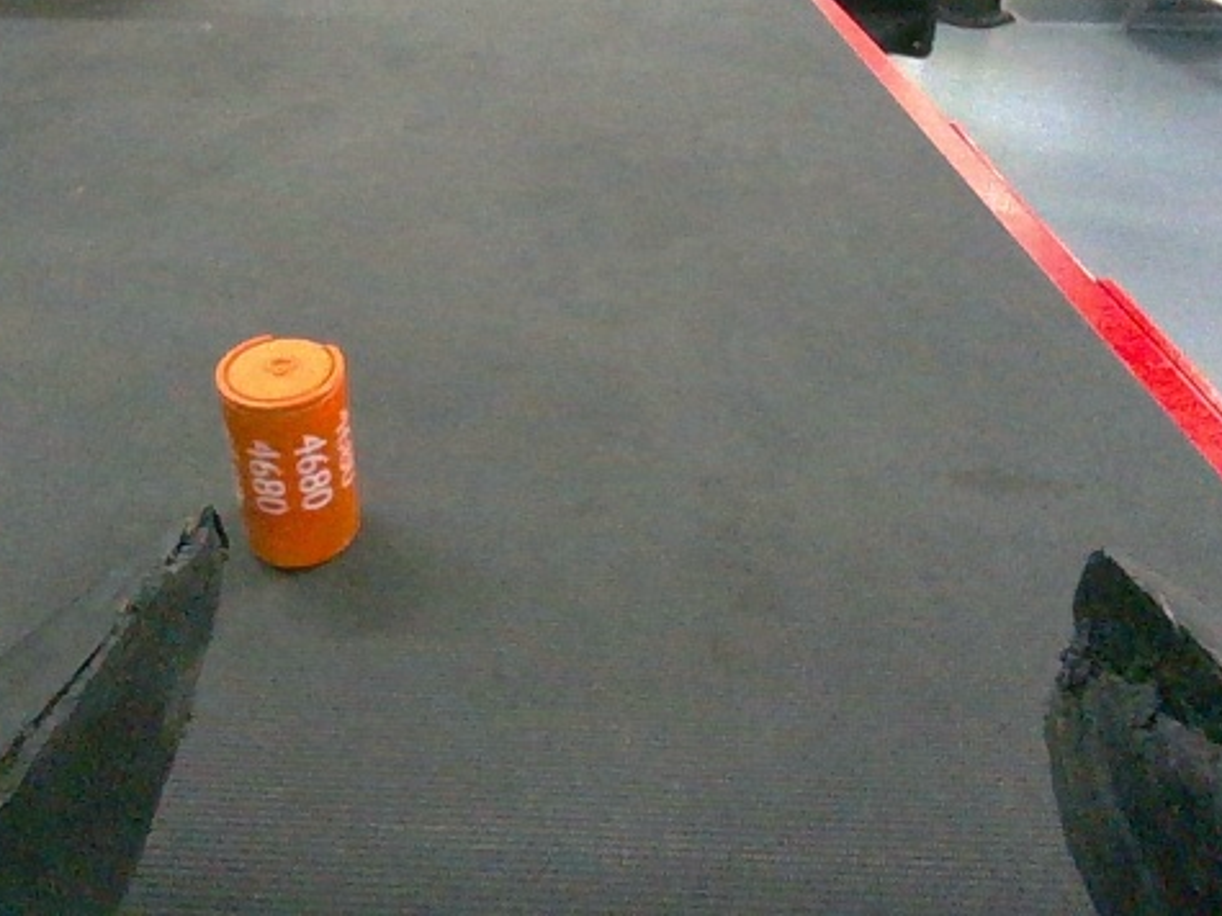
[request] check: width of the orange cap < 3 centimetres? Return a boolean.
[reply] False
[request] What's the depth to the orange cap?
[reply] Approx. 37.3 centimetres.
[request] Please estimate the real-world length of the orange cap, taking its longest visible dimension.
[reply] Approx. 9.1 centimetres.
